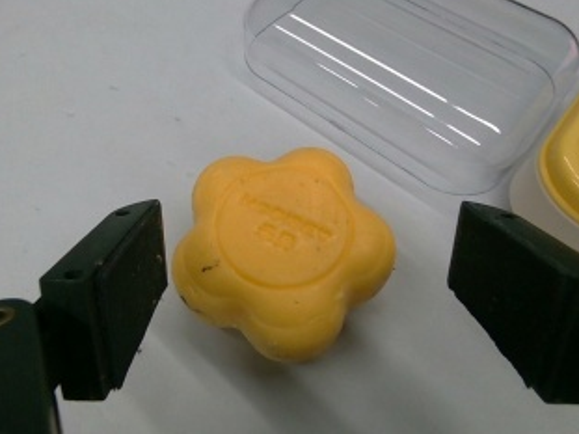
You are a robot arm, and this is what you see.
1. I need the width of the flower-shaped yellow soap bar @ (283,246).
6.0 cm.
2. Give me the depth of the flower-shaped yellow soap bar @ (283,246).
10.9 cm.
